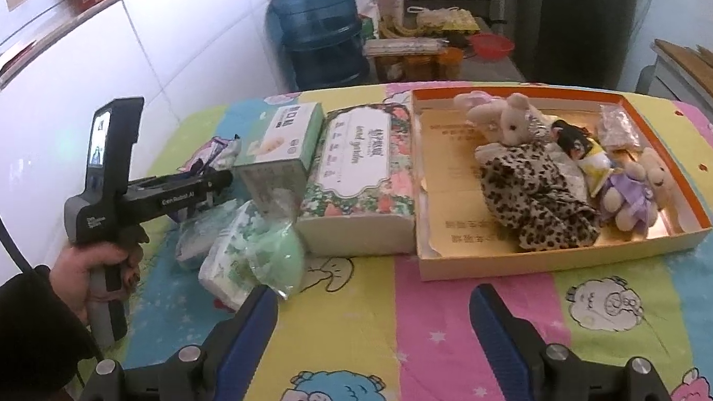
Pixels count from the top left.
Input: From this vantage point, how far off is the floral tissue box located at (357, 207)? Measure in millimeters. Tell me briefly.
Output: The camera is separated from the floral tissue box located at (357, 207) by 220 millimeters.
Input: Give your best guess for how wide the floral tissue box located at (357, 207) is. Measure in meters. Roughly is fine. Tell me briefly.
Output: The real-world width of the floral tissue box located at (357, 207) is close to 0.08 meters.
